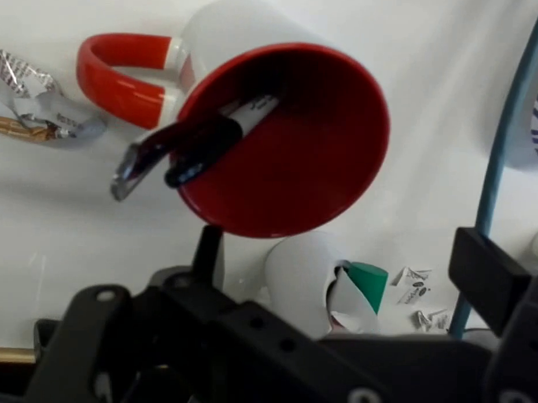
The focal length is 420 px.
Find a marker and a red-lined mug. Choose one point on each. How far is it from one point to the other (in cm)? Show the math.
Marker: at (228, 127), depth ≈ 17.8 cm
Red-lined mug: at (295, 172), depth ≈ 21.2 cm
Offset across the image ≈ 3.6 cm
Depth offset = 21.2 − 17.8 = 3.4 cm
Total distance = √(offset across the image² + depth offset²) = √(3.6² + 3.4²) = 5.0 cm
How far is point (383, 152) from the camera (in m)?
0.18
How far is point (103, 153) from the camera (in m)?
0.27
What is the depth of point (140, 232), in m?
0.32
